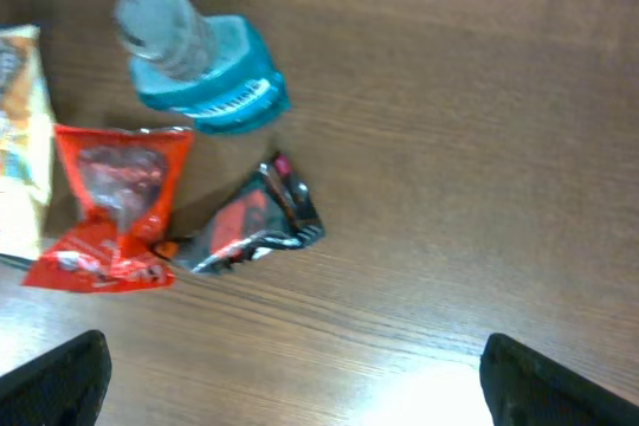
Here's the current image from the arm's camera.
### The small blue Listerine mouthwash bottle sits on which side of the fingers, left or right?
left

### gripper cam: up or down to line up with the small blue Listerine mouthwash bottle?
up

